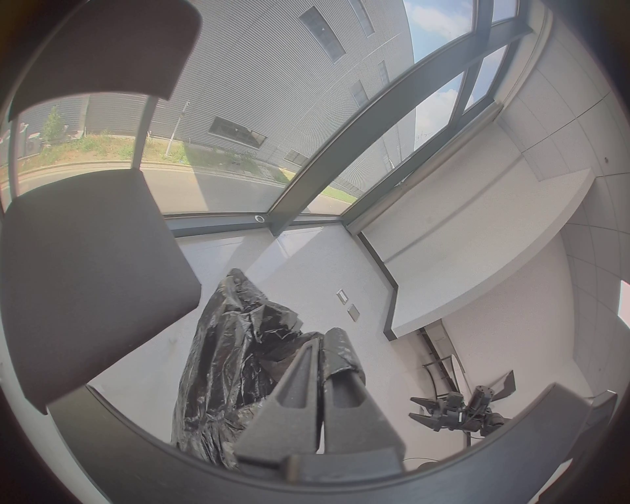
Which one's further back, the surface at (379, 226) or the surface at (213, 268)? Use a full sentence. Comparing the surface at (379, 226) with the surface at (213, 268), the object at greater depth is the surface at (379, 226).
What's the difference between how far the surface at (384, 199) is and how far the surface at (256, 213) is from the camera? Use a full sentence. The difference in camera distance, the surface at (384, 199) minus the surface at (256, 213), is 1.10 m.
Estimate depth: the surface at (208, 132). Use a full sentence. The estimated depth of the surface at (208, 132) from the camera is 0.45 m.
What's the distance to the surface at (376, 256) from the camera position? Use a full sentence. From where the picture was taken, the surface at (376, 256) is about 2.68 m away.
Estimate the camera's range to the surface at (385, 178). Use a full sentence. The distance between the lens and the surface at (385, 178) is 2.10 m.
